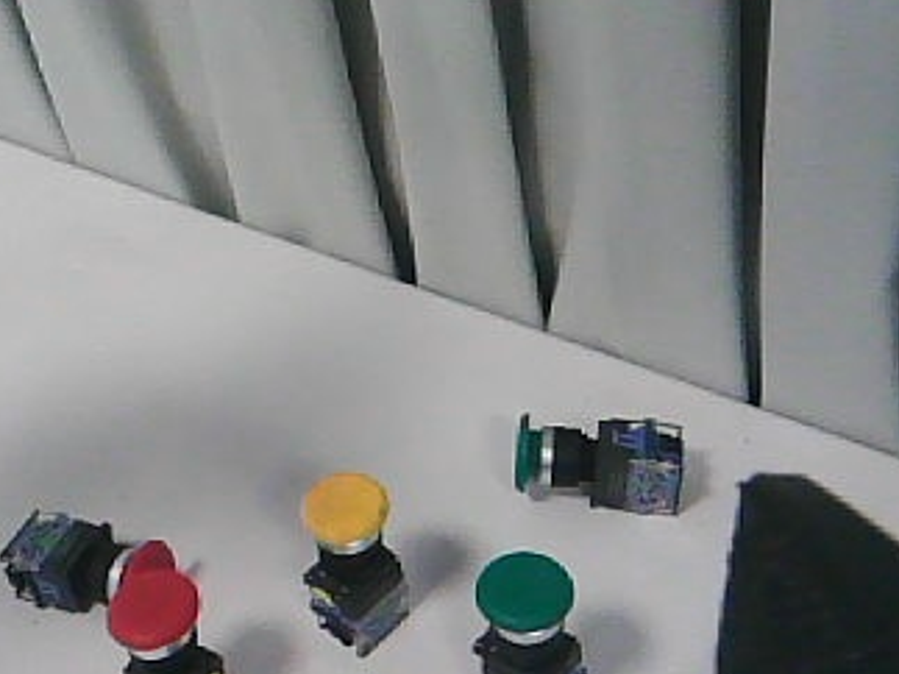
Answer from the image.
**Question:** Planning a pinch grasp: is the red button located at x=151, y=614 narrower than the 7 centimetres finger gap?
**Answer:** yep

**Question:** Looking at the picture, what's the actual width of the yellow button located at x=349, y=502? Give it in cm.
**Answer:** approx. 3.5 centimetres

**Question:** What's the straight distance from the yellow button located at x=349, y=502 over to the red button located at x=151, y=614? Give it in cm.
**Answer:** approx. 9.3 centimetres

